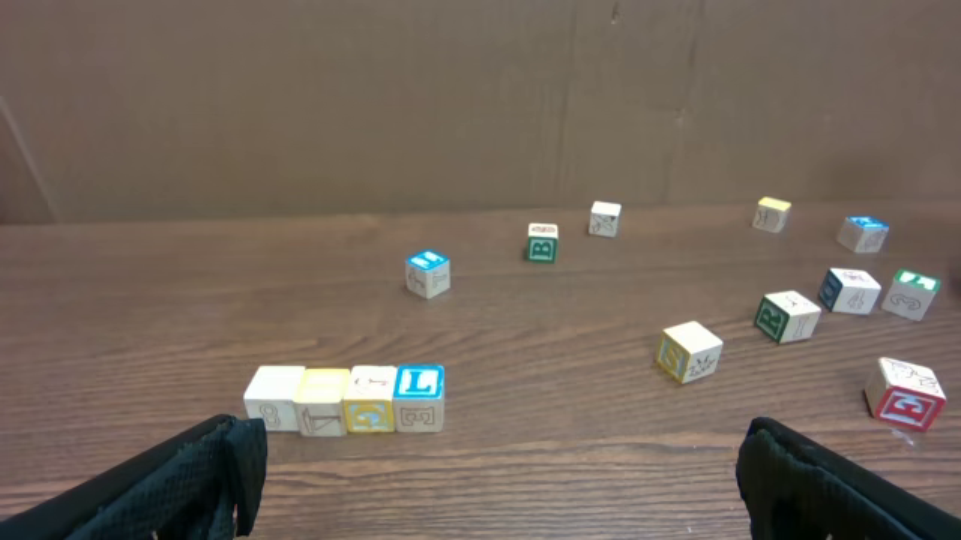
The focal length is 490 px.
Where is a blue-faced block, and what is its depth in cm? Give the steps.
Position in the image: (418, 387)
Endpoints: (418, 365), (418, 431)
Apparent size = 431 - 365 = 66 px
Physical size ~ 4.1 cm
Distance = focal length * physical size / apparent size = 490 * 4.1 / 66 = 30.4 cm
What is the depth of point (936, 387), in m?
0.30
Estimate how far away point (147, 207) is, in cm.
59.2
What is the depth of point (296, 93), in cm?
53.2
